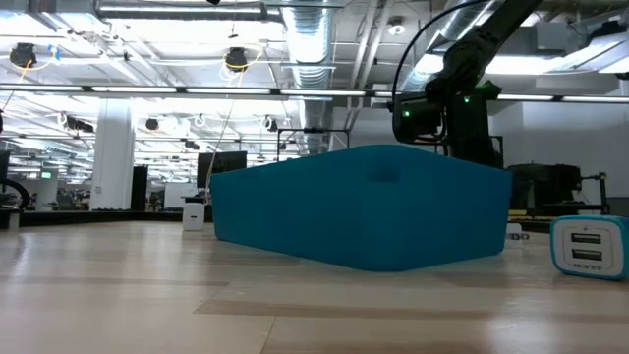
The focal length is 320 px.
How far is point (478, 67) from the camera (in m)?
0.441
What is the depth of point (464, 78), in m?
0.453
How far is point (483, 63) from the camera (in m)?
0.440
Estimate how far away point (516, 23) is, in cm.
44.9
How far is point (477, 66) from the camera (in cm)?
44.1
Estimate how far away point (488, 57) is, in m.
0.445
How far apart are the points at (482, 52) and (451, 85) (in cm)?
6.0
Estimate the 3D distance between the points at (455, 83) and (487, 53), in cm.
5.5
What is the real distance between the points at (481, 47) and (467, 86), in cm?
5.7
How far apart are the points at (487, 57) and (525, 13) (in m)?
0.085
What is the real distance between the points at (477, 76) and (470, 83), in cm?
1.4
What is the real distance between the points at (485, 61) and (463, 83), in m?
0.040
